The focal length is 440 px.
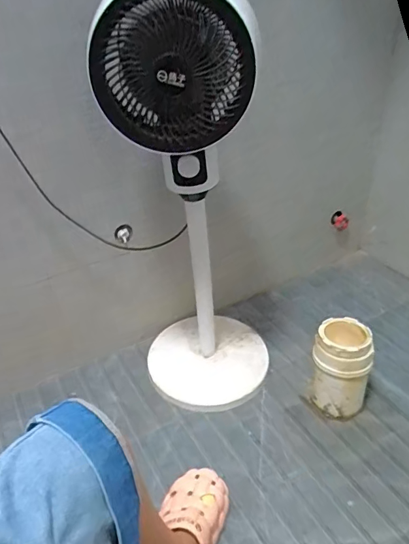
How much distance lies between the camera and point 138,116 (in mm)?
708

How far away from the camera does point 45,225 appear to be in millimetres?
855

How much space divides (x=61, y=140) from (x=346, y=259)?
891 mm

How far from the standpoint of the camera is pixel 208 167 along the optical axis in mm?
727

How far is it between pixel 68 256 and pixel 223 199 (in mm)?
373

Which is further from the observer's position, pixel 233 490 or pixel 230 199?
pixel 230 199

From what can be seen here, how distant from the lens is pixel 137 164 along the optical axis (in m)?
0.87

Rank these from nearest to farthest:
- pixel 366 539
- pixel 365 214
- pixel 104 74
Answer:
pixel 104 74 → pixel 366 539 → pixel 365 214

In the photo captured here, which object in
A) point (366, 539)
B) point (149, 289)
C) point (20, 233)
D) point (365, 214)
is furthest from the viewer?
point (365, 214)

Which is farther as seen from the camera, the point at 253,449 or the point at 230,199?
the point at 230,199

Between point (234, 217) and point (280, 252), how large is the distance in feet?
0.70

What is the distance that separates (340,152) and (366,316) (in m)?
0.44

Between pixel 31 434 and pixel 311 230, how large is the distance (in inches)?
39.67

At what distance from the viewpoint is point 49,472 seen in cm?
36.4

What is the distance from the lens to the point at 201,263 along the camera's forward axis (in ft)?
3.21

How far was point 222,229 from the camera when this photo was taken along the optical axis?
1.08 meters

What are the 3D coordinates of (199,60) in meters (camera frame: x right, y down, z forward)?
(-0.007, -0.285, 0.587)

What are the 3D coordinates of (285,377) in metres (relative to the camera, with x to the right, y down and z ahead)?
(0.181, 0.236, 1.001)

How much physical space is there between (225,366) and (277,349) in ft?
0.50

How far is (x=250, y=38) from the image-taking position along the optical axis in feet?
1.80

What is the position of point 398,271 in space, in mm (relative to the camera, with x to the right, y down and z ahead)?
(564, -2, 1305)

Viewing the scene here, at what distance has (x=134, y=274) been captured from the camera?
0.99 m
